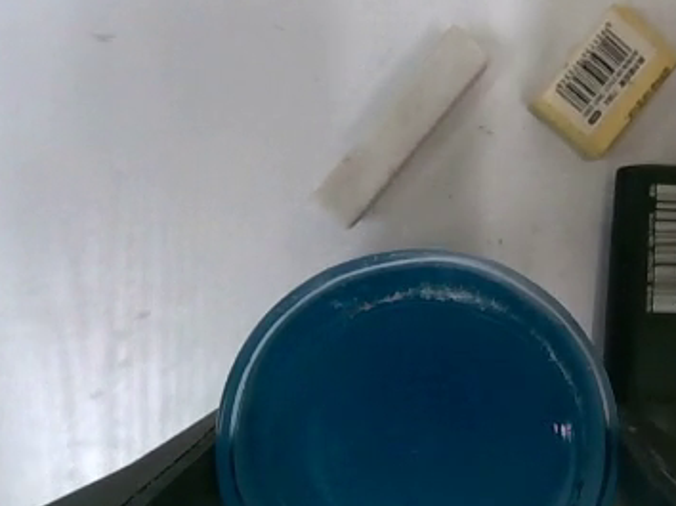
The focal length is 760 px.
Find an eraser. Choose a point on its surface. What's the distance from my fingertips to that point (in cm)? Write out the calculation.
Where the fingertips would meet: pixel (426, 416), depth ≈ 14.9 cm
Eraser: pixel (455, 60), depth ≈ 18.1 cm
Ahead = object depth - fingertip depth = 18.1 - 14.9 = 3.2 cm
Right of the fingertips ≈ 0.6 cm
Down from the fingertips ≈ -8.1 cm
Distance = √(ahead² + right² + down²) = √(3.2² + 0.6² + (-8.1)²) = 8.7 cm
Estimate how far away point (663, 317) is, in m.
0.19
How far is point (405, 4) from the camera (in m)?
0.19
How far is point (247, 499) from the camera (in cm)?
11.8
